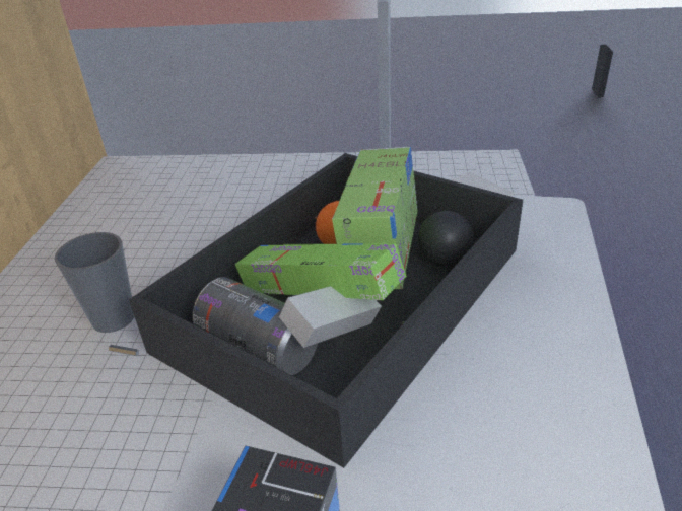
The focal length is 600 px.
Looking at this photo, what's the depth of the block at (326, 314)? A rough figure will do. 55 cm
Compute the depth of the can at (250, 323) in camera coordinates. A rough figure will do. 58 cm
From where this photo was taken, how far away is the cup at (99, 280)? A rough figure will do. 63 cm
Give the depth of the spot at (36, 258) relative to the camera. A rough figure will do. 81 cm
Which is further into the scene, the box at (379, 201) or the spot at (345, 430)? The box at (379, 201)
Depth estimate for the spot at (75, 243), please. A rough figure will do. 66 cm
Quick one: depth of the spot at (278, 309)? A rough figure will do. 58 cm
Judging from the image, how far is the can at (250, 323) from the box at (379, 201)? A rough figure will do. 18 cm
